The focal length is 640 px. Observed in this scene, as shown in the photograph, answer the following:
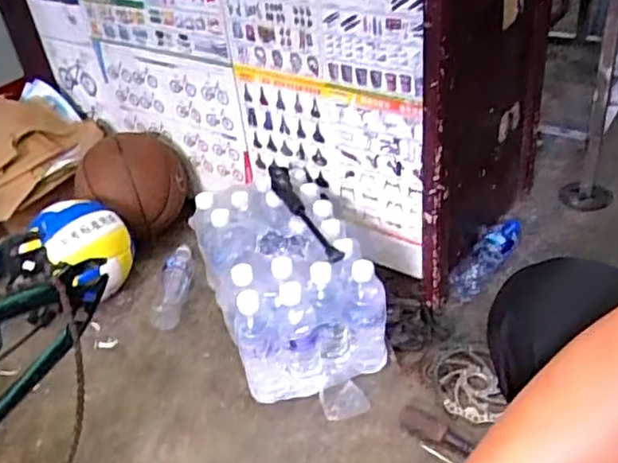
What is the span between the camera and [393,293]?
3.964ft

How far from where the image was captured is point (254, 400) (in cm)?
105.3

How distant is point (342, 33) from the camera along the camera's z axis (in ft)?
3.293

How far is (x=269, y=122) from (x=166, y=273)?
0.359m

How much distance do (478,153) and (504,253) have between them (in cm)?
22.0

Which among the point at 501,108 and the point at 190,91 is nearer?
the point at 501,108

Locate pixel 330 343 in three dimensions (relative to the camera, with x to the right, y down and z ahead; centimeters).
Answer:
(3.6, 18.3, 104.5)

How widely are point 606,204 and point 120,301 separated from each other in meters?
1.053

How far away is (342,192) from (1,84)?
92.7 centimetres

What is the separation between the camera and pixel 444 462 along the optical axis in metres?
0.932

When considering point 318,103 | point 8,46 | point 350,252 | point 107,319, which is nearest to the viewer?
point 350,252

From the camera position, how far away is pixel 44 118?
1473mm

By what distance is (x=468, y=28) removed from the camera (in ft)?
3.032

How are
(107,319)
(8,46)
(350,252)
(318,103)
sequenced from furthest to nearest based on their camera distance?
(8,46) > (107,319) > (318,103) > (350,252)

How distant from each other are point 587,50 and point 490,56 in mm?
927

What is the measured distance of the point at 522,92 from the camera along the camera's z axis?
122.6cm

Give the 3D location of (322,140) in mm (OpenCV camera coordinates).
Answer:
(24, -167, 1165)

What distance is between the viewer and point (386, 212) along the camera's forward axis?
1164mm

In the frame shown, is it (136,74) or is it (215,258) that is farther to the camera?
(136,74)

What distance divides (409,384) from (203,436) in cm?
34.3

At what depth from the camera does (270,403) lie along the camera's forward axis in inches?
41.14

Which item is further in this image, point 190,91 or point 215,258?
point 190,91

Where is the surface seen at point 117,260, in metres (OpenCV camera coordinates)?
(-0.375, 0.057, 1.247)
